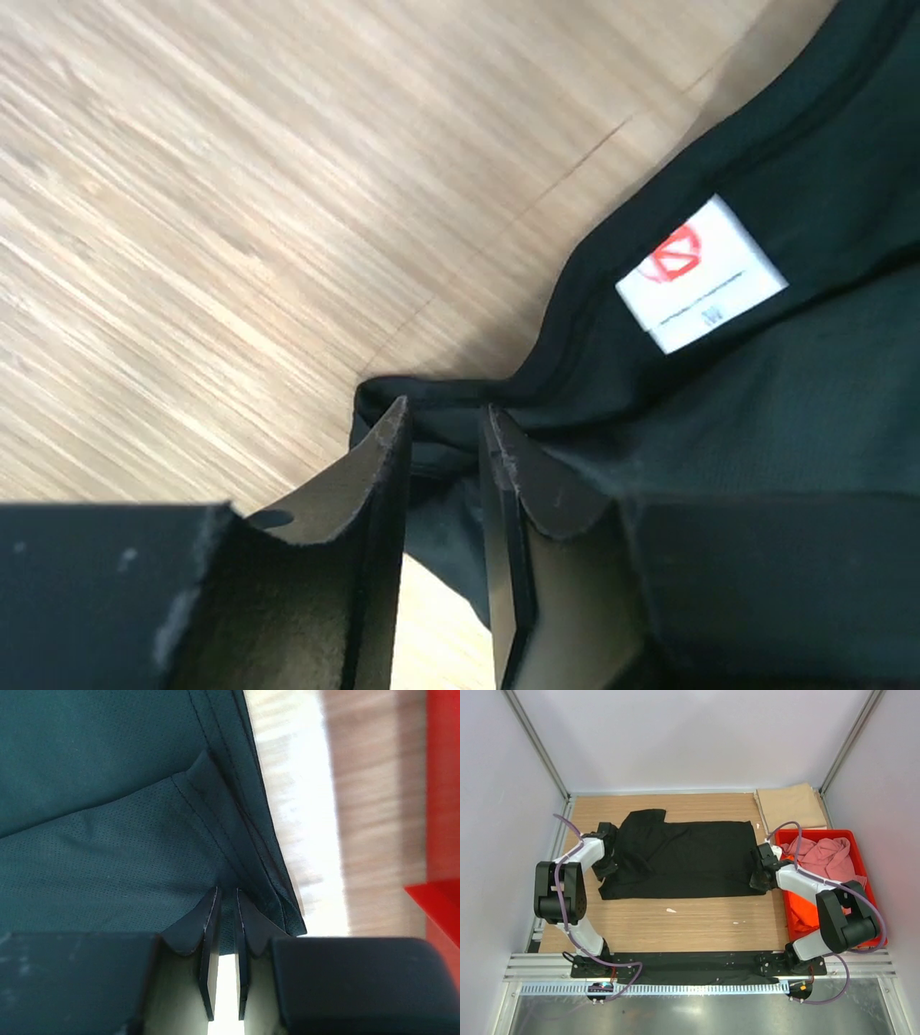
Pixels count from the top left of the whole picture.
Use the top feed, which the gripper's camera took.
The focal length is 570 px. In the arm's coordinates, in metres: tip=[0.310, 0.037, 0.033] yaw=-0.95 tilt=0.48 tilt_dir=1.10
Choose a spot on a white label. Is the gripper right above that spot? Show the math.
White label: pixel (700, 274)
Going straight down, the gripper lands at: (462, 384)
Error right in the picture ≈ 0.058 m
Error up in the picture ≈ 0.040 m
Picture right, in the arm's axes = (cos(yaw), sin(yaw)) = (cos(-0.95), sin(-0.95)) = (0.582, -0.813)
Picture up, in the arm's axes = (-sin(yaw), cos(yaw)) = (0.813, 0.582)
Move = error right × picture right + error up × picture up = 0.058 × (0.582, -0.813) + 0.040 × (0.813, 0.582) = (0.066, -0.024) m
Goal = tip + move = (0.310, 0.037) + (0.066, -0.024) = (0.376, 0.013) m
Length of the move = √(0.066² + (-0.024)²) = 0.070 m
Lined up (within 0.02 m)? 0.070 ≥ 0.02, so no
